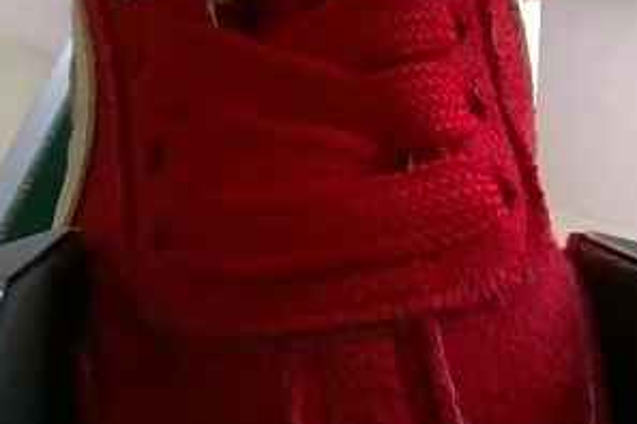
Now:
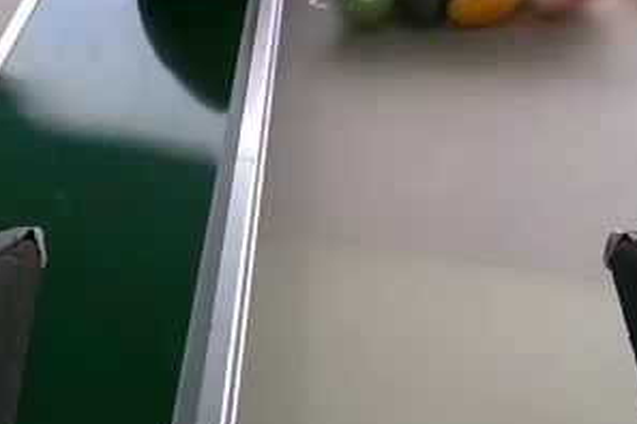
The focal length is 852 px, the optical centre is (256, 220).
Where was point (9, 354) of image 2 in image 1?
on the gripper
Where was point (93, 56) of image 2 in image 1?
out of view
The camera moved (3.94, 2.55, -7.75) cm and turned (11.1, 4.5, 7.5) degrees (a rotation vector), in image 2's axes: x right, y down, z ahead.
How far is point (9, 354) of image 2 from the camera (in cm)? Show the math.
In image 1: it moves with the camera, so can't triangulate
Depth by eye ≈ 9.1 cm
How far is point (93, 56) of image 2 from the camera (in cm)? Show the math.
In image 1: out of view, so can't triangulate
Depth by eye ≈ 28.9 cm
